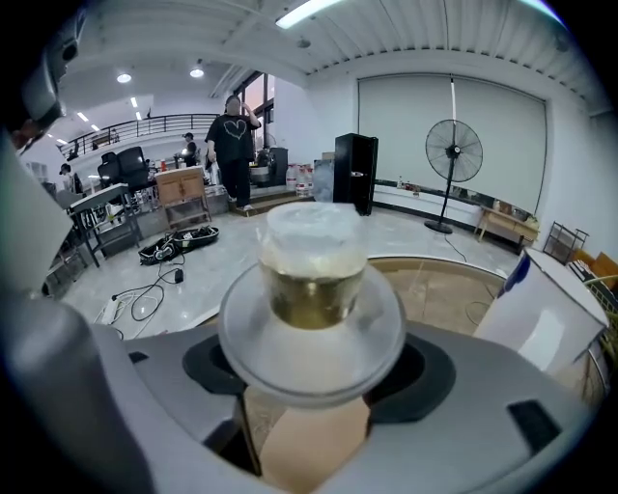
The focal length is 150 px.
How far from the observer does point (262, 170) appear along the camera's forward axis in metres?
2.672

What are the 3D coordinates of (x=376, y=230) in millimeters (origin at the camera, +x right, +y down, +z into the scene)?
(705, -168, 1539)

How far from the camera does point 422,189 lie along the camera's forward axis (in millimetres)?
2128

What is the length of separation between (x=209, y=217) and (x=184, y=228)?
1.224 ft

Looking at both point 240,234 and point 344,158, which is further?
point 344,158

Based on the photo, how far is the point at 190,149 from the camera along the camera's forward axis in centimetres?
472.5

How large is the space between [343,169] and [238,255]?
5.200ft

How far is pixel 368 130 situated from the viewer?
2.321 metres

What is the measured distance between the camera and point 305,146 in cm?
312.6

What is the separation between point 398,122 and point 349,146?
1547 mm

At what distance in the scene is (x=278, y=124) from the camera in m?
3.396

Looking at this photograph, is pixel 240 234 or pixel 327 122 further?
pixel 327 122

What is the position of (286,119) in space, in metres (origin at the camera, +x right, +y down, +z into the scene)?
(-0.698, -3.375, 3.160)

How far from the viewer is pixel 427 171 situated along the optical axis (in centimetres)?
196.5

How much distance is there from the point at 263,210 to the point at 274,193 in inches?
28.36

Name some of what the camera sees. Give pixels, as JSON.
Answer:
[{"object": "white vessel", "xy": [546, 315]}, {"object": "fan", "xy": [455, 154]}, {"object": "person", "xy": [232, 145]}, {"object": "small container", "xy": [311, 280]}]

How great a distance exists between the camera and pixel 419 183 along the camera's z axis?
2.129 meters

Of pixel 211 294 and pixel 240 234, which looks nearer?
pixel 211 294
